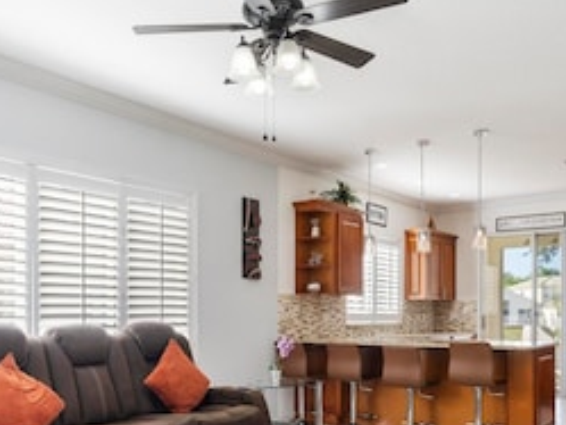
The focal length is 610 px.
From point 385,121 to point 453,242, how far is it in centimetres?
427

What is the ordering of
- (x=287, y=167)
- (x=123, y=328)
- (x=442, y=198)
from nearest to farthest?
(x=123, y=328) → (x=287, y=167) → (x=442, y=198)

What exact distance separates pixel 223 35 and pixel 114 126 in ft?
5.07

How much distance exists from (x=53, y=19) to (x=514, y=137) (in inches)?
167

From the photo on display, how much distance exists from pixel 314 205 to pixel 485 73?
8.57 ft

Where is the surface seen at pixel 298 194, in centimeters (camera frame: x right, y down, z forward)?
(17, -16, 700)

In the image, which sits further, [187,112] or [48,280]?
[187,112]

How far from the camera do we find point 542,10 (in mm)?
3626

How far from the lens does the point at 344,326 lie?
287 inches

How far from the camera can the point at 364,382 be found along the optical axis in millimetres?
6105

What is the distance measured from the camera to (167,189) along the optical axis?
539 cm

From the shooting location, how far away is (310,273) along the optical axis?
6788 mm

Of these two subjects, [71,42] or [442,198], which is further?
[442,198]

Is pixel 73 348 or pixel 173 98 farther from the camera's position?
pixel 173 98

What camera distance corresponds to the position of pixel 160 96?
4.97 metres

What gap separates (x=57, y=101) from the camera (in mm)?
4675

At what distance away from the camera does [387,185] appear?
8185 millimetres

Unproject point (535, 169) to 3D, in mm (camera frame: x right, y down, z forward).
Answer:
(2918, -450, 7322)

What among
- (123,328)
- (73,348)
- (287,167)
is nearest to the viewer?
(73,348)

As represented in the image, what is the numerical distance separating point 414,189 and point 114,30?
547 centimetres

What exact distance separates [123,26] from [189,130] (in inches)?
72.0

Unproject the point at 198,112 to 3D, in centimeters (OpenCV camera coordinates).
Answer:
(-71, -80, 534)

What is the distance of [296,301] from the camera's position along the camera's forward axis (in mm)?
6679
